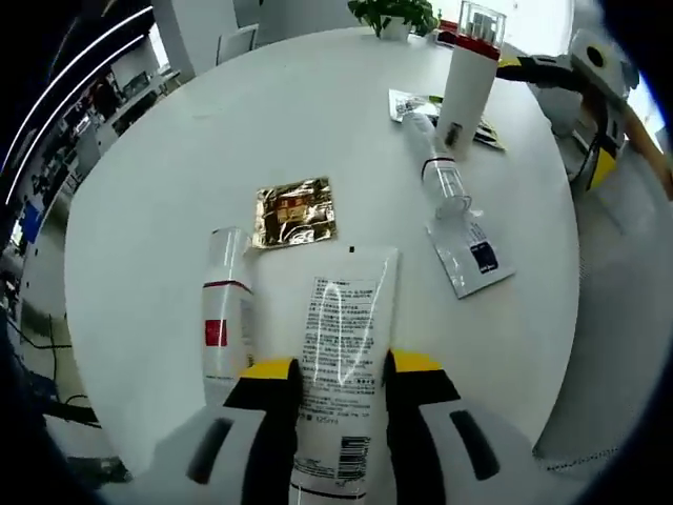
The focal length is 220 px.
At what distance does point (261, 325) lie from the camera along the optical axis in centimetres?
13.2

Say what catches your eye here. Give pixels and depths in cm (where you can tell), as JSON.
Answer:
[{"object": "flat white tube", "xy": [343, 347], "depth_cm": 12.3}, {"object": "clear-capped slim bottle", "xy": [435, 173]}, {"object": "gold foil sachet", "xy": [296, 211], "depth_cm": 17.1}, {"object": "small clear sachet", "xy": [471, 257]}, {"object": "red collar", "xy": [477, 45]}, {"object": "dark printed sachet", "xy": [419, 104], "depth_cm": 25.1}]

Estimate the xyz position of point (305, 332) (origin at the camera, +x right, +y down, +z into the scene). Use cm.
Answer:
(-2.2, 5.0, 12.8)

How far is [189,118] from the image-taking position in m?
0.297

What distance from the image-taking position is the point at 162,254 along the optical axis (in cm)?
16.1

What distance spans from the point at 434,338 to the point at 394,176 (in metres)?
0.136

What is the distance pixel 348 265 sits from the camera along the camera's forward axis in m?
0.148

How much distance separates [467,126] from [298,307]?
0.210 meters

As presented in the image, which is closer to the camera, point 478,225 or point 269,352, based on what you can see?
point 269,352

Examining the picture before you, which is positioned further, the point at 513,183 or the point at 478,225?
the point at 513,183

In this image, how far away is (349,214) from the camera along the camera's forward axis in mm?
168

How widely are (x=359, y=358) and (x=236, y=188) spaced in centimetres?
17.9

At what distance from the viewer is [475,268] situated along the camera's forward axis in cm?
13.9

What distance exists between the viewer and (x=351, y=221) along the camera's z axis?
0.165 m

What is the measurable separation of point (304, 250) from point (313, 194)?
5.3 cm

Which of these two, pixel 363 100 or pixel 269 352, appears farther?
pixel 363 100

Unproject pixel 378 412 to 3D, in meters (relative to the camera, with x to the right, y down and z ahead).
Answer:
(0.021, 0.094, 0.103)

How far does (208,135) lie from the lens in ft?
0.814
